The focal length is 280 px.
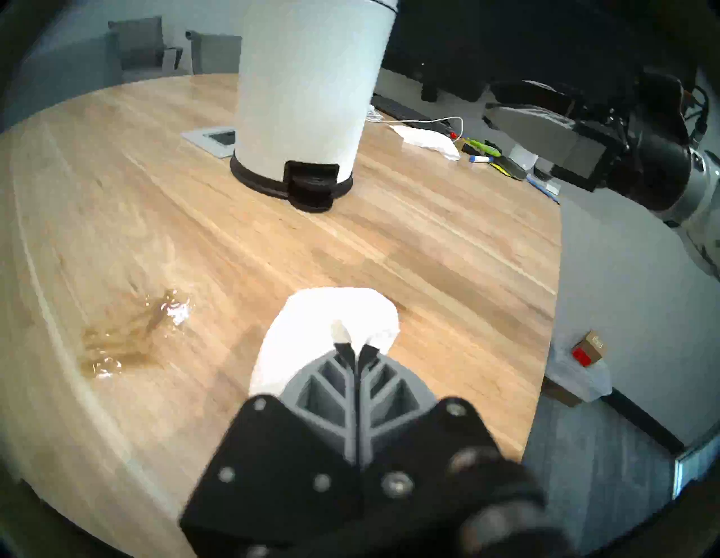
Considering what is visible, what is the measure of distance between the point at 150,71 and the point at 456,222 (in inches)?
101.70

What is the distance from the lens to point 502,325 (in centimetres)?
28.5

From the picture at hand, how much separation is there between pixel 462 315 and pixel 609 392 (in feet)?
4.40

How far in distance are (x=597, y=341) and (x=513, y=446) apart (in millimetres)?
1291

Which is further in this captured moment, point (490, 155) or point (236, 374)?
point (490, 155)

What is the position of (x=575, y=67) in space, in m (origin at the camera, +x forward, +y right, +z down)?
(0.631, 0.654, -0.632)

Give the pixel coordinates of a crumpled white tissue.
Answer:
(334,311)

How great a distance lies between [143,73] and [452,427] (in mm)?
2724

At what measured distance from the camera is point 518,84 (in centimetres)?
21.3

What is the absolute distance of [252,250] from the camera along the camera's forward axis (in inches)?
10.42

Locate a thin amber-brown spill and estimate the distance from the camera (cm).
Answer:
[128,335], 17.1 cm

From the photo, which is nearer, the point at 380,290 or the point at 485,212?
the point at 380,290

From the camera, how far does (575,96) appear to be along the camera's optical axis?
0.655ft

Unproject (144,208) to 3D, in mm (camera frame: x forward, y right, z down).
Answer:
(264, -229, -74)

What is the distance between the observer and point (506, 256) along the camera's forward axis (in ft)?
1.31

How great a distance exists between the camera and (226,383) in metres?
0.17

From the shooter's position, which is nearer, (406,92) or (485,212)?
(485,212)

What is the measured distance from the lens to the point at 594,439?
3.455 ft

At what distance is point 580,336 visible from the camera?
1.16m
